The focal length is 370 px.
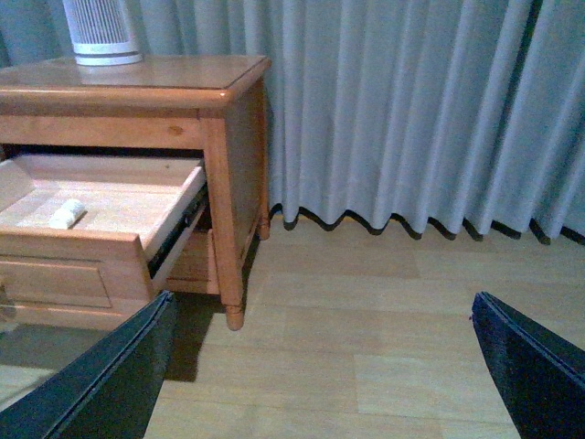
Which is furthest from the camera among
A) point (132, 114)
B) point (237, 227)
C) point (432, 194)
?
point (432, 194)

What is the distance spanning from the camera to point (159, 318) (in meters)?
0.089

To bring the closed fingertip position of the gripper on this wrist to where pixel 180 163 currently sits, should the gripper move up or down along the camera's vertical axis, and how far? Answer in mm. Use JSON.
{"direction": "up", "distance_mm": 118}

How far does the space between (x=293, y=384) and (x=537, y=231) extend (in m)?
0.921

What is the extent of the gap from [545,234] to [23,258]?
1.268 metres

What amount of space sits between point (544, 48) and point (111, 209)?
0.974 metres

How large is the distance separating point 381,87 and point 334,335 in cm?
61.1

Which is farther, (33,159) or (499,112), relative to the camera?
(499,112)

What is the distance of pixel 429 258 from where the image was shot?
3.312ft

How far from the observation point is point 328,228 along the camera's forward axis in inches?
44.57

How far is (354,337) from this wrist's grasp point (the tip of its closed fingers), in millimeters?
721

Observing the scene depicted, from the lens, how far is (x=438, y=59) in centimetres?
86.0

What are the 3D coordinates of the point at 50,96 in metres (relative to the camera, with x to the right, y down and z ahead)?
(-0.347, -0.182, 0.516)

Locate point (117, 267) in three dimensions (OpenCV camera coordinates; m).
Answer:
(-0.173, 0.043, 0.357)

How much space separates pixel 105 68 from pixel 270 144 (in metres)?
0.450

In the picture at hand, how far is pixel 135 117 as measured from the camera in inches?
20.87

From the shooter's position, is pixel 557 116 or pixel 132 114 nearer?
pixel 132 114

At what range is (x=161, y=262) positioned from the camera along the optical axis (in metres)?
0.425

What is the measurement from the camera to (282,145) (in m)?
1.019

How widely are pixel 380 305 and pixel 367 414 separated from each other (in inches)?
10.97

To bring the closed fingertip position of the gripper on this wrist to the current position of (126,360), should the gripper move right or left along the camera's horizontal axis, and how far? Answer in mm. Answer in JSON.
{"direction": "left", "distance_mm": 42}

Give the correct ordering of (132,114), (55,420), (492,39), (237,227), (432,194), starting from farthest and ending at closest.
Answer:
(432,194), (492,39), (237,227), (132,114), (55,420)

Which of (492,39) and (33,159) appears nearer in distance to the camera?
(33,159)

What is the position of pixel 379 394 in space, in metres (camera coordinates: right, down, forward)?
(0.159, 0.313, 0.664)

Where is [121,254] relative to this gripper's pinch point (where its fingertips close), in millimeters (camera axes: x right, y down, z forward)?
(-173, 7, 247)

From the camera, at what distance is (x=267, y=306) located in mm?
852

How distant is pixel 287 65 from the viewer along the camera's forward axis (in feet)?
2.889
